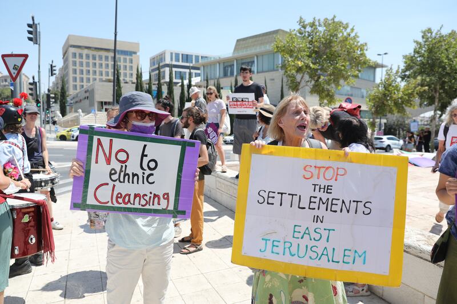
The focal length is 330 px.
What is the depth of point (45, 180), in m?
4.762
